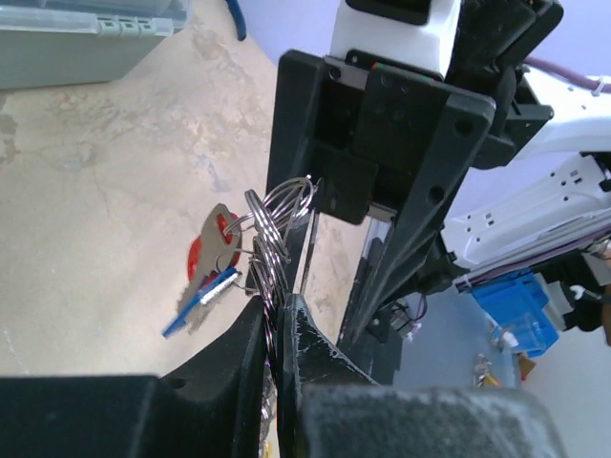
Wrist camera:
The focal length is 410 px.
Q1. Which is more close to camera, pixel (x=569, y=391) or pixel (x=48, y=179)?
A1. Pixel (x=48, y=179).

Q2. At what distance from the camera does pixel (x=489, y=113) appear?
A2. Around 17.7 cm.

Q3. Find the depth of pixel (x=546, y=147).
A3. Around 33.6 cm.

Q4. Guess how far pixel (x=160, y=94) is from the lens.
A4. Around 49.3 cm.

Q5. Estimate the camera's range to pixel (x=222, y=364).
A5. Around 8.4 cm.

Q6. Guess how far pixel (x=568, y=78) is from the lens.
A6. Around 34.4 cm.

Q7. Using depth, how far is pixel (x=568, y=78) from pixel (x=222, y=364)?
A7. Around 38.5 cm.

